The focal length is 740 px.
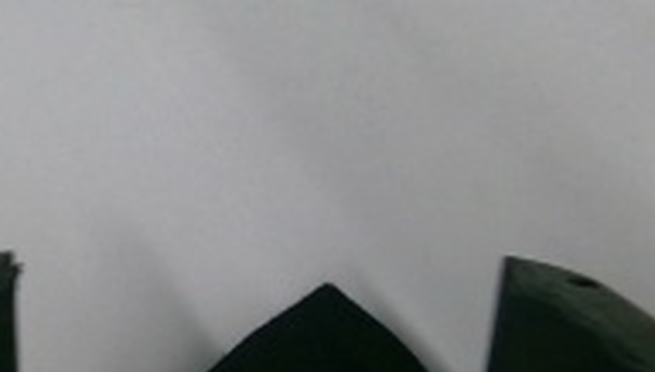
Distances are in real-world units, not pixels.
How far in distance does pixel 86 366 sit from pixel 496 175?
0.081 metres

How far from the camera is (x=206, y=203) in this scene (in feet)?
0.446

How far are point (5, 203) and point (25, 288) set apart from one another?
0.018 metres

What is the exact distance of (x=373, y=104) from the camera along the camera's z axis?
148mm

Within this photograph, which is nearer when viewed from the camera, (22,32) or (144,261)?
(144,261)

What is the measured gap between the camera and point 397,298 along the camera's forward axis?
0.131 metres

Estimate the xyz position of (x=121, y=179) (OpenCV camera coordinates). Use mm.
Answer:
(-39, -1, 137)

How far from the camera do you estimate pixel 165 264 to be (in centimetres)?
13.0

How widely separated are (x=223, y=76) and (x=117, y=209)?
35 millimetres

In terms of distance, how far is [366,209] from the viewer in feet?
0.452

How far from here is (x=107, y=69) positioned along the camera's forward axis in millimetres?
148

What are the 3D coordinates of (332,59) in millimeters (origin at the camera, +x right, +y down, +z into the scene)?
(0, -25, 152)

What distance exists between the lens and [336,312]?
0.416 feet

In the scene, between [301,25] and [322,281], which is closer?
[322,281]

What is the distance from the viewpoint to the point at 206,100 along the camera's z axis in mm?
146

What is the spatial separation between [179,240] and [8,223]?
3.3cm

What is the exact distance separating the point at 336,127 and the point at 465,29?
1.35 inches

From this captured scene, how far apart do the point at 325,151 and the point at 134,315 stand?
0.047 meters

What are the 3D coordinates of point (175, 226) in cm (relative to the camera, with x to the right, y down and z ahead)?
(-2.8, 0.7, 13.3)

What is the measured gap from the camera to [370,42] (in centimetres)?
15.5

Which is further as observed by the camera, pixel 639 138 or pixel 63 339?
pixel 639 138
